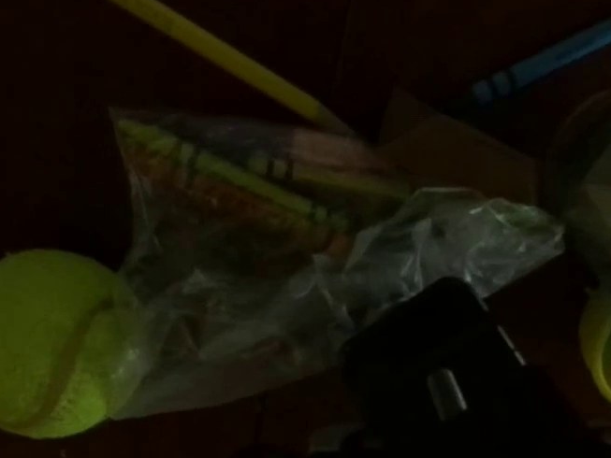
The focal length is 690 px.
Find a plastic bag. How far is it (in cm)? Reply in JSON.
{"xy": [217, 324], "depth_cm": 21.1}
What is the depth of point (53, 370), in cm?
21.1
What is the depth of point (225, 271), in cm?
21.1
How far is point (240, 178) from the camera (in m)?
0.212
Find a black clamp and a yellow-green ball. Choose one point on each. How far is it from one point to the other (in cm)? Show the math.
Black clamp: pixel (444, 353), depth ≈ 18.8 cm
Yellow-green ball: pixel (29, 345), depth ≈ 20.9 cm
Gap in the image plane ≈ 12.3 cm
Depth gap = 20.9 - 18.8 = 2.1 cm
Straight-line distance = sqrt(gap in the image plane^2 + depth gap^2) = sqrt(12.3^2 + 2.1^2) = 12.5 cm
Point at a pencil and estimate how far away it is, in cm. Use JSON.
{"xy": [196, 45], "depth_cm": 22.7}
